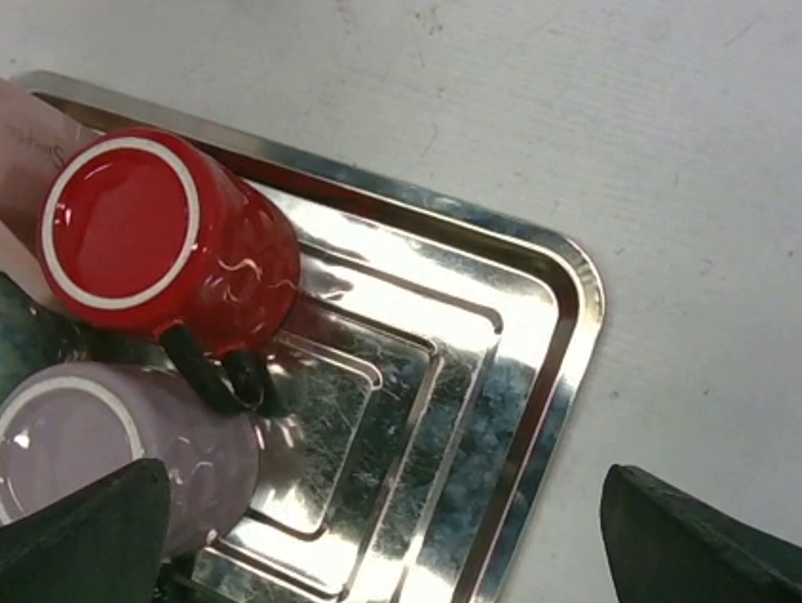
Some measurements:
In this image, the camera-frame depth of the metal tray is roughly 34.7 cm.
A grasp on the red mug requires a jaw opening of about 7.7 cm.
